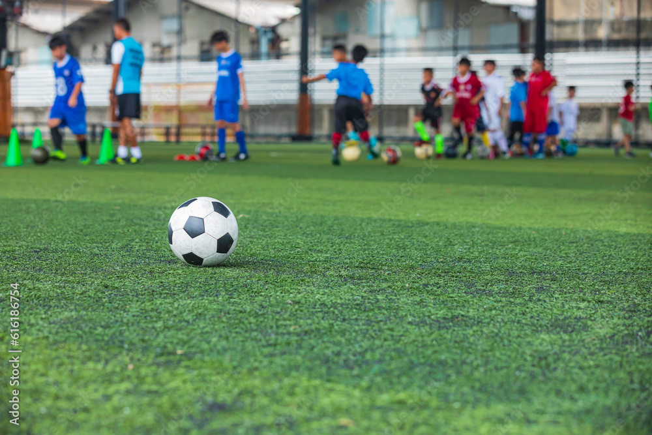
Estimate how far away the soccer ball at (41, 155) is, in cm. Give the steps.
Edges: (30, 155), (49, 155)
Actual span ~ 28.4 cm
Apparent span = 49 - 30 = 19 px
Focal length ~ 740 px
Depth = focal length * actual span / apparent span = 740 * 28.4 / 19 = 1106.1 cm
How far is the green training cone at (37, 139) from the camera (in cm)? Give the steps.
Edges: (36, 127), (40, 146)
Actual span ~ 29.1 cm
Apparent span = sqrt((40 - 36)**2 + (146 - 127)**2) = 19 px
Depth = focal length * actual span / apparent span = 740 * 29.1 / 19 = 1133.4 cm
